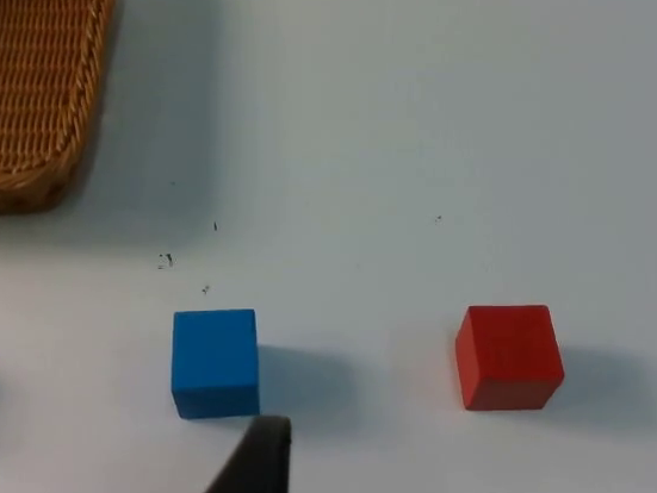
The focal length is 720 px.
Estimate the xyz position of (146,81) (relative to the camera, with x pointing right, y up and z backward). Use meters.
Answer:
(-0.153, 0.139, -0.619)

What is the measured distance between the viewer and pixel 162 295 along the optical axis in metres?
0.498

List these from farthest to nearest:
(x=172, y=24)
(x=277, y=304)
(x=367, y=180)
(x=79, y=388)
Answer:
(x=172, y=24) → (x=367, y=180) → (x=277, y=304) → (x=79, y=388)

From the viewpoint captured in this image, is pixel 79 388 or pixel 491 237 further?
pixel 491 237

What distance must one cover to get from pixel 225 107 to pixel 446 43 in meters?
0.206

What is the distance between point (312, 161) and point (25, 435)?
28.4 cm

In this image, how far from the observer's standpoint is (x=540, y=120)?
603 millimetres

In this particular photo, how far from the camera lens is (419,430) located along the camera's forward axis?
44.6 cm

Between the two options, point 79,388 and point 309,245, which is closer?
point 79,388

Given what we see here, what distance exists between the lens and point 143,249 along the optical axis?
0.519m

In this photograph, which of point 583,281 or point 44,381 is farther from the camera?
point 583,281

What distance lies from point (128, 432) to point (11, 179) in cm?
17.8

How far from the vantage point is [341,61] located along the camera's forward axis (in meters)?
0.639

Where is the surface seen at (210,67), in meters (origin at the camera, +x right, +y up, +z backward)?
(-0.101, 0.154, -0.631)

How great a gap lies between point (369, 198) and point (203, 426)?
0.697 ft

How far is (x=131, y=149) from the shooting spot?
57.4 centimetres

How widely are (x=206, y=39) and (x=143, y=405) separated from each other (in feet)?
1.136

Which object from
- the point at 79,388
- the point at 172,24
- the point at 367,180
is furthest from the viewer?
the point at 172,24

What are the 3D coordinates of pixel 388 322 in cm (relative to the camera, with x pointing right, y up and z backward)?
(4.0, -5.1, -49.0)

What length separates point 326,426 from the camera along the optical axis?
446 mm

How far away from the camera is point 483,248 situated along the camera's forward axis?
1.731 ft

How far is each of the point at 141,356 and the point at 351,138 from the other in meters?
0.241

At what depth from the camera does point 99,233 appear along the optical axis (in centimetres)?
52.7
